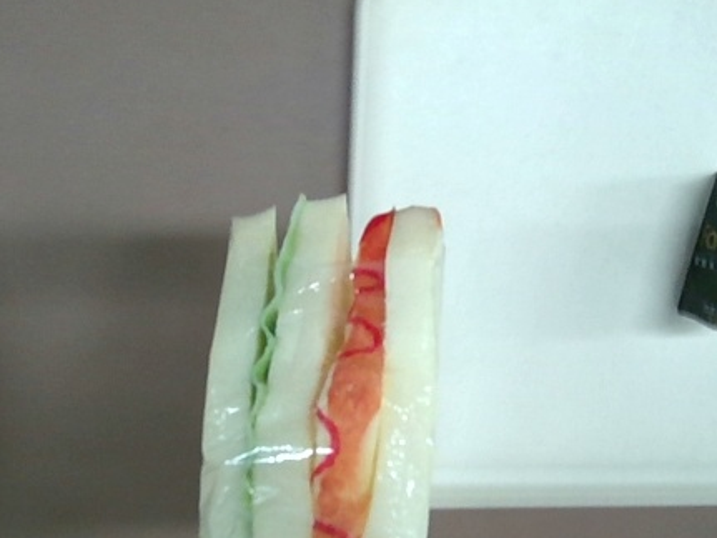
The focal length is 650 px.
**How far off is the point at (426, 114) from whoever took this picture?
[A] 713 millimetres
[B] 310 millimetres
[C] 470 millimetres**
[B] 310 millimetres

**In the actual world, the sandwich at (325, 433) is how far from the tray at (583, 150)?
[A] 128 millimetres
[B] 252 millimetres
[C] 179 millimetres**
[B] 252 millimetres

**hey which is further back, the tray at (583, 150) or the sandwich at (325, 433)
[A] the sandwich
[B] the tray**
[B] the tray

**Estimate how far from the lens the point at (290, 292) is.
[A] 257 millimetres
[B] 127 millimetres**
[B] 127 millimetres

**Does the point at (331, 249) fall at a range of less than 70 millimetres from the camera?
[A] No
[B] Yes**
[A] No

